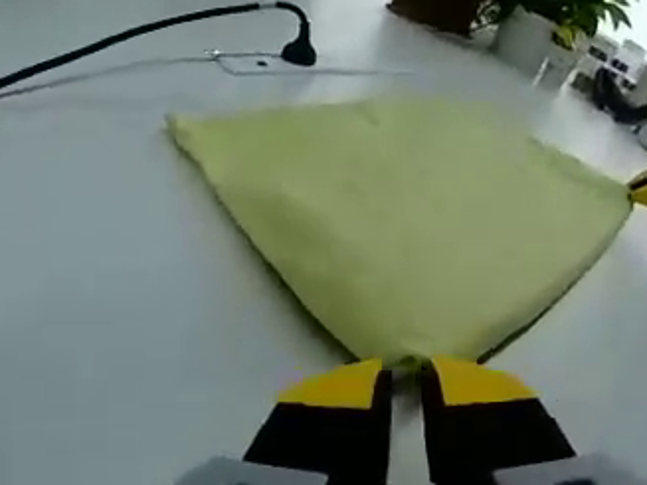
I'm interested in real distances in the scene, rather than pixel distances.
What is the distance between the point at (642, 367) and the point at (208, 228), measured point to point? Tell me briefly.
Best guess: 255 mm.
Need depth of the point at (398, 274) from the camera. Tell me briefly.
Approximately 197 mm.
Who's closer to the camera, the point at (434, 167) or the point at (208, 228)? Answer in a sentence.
The point at (208, 228) is nearer.
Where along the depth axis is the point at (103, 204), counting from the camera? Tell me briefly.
Somewhere near 190 mm.
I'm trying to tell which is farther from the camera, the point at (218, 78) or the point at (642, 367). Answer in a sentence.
The point at (218, 78) is the farther one.
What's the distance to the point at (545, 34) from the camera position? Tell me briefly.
714 mm or so.
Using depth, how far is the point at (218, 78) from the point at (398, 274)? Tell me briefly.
approx 236 mm
